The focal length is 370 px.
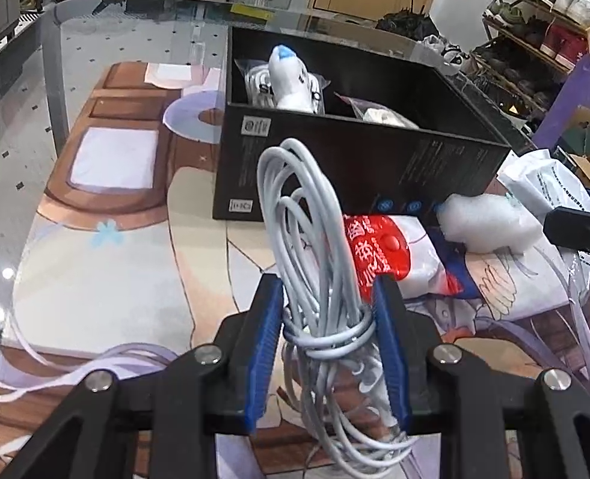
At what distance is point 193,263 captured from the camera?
184 millimetres

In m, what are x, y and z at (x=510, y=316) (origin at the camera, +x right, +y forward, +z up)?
(0.136, 0.205, -0.054)

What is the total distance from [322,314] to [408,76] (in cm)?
23.5

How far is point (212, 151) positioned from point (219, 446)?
0.611ft

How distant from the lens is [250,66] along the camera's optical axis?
24.1 centimetres

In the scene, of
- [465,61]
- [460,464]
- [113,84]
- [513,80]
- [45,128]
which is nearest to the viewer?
[460,464]

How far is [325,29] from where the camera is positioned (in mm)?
567

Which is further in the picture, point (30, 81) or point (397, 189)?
point (30, 81)

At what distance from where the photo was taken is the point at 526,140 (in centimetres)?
43.0

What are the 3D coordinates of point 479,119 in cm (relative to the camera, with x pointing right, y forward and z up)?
(12.6, 22.0, 8.0)

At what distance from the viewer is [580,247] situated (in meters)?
0.135

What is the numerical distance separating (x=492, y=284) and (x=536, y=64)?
1.800 metres

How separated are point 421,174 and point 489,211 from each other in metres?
0.060

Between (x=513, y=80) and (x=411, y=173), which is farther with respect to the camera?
(x=513, y=80)

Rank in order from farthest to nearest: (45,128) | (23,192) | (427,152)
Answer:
1. (45,128)
2. (23,192)
3. (427,152)

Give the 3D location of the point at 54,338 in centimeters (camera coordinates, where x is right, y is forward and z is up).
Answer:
(-10.8, 13.7, -4.8)

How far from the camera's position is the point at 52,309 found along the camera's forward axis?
145mm

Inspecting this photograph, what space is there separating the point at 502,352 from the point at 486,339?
0.013m

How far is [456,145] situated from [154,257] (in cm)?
17.5

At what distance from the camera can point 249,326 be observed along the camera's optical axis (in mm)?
96

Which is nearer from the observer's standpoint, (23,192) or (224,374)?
(224,374)

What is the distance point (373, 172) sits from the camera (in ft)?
0.640

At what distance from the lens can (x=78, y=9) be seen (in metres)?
0.432
